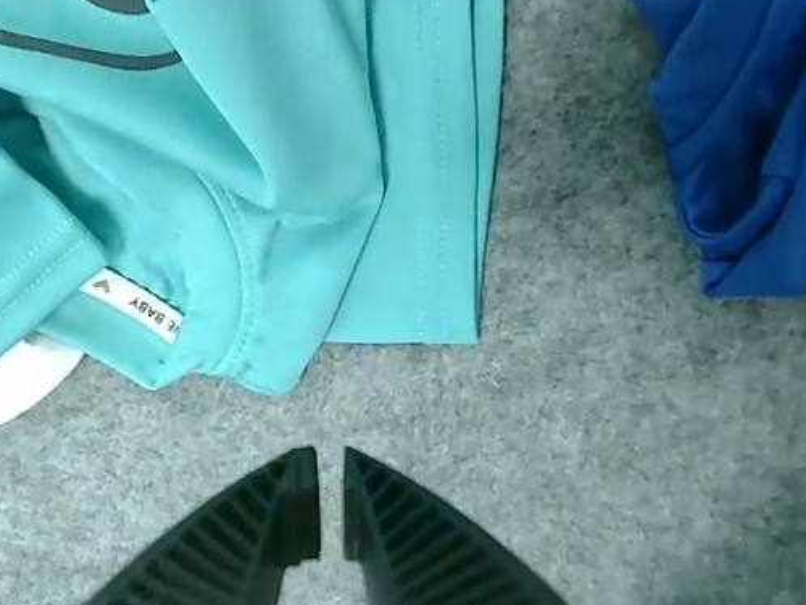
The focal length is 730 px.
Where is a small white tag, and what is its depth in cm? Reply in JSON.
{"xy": [107, 286], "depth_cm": 23.5}
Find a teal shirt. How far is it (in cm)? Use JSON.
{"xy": [250, 134], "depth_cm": 19.2}
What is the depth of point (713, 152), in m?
0.20
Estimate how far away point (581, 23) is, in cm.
20.7
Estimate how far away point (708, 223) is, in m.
0.20
